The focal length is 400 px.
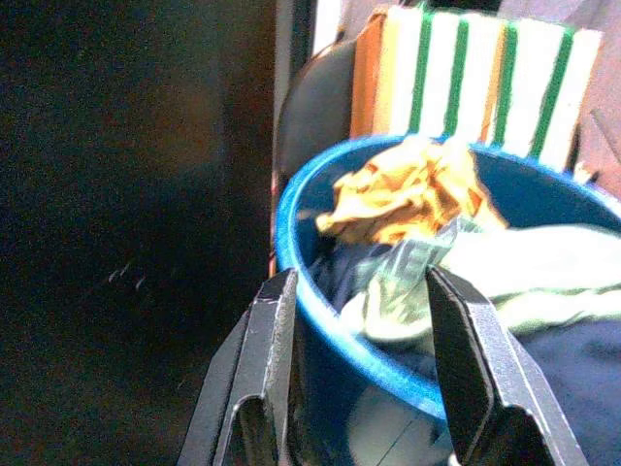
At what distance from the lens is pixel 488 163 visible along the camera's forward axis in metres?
0.419

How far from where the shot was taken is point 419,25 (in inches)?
16.05

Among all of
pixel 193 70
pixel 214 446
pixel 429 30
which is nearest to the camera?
pixel 214 446

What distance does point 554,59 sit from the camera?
0.426 metres

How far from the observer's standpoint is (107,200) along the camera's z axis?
0.195m

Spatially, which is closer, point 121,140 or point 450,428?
point 450,428

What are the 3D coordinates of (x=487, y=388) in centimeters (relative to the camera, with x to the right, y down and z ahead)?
(3.0, 2.7, 6.8)

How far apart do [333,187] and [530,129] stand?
245mm

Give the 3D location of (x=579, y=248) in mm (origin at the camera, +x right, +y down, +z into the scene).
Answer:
(191, 12, 283)

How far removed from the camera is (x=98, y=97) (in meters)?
0.171

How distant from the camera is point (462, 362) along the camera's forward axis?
8.0cm

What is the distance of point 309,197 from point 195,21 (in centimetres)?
16.6

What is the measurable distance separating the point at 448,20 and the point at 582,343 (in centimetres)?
34.2

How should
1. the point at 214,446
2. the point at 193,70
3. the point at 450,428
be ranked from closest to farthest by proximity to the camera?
the point at 214,446 < the point at 450,428 < the point at 193,70

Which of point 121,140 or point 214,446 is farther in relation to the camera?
point 121,140

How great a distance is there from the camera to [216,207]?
12.38 inches

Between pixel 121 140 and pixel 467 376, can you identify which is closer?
pixel 467 376

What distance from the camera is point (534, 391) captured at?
6.7 centimetres

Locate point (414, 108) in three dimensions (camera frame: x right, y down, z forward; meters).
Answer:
(0.108, -0.132, 0.426)

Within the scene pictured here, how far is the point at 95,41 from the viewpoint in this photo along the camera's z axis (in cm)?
16.2

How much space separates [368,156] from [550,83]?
8.99 inches

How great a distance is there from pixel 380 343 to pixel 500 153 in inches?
11.20

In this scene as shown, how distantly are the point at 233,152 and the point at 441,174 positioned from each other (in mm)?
189
